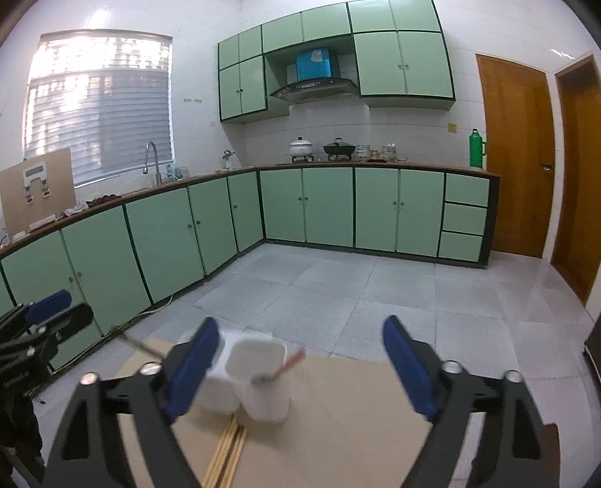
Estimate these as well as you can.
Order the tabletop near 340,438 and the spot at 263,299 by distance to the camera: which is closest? The tabletop near 340,438.
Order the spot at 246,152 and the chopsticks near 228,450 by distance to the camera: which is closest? The chopsticks near 228,450.
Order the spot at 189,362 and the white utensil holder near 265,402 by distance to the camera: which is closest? The spot at 189,362.
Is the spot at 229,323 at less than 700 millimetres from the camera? No.
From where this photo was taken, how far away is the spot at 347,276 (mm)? 1713 millimetres.
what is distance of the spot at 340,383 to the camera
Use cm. 35 centimetres.
